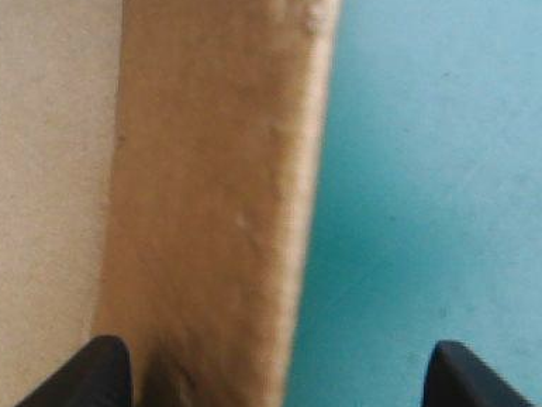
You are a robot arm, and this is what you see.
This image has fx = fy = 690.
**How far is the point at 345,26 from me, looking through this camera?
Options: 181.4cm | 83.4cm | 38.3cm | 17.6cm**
17.6cm

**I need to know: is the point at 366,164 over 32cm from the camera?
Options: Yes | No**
No

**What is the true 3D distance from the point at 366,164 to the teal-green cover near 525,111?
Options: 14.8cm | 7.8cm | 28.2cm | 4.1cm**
4.1cm

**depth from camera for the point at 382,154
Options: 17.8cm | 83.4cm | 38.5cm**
17.8cm

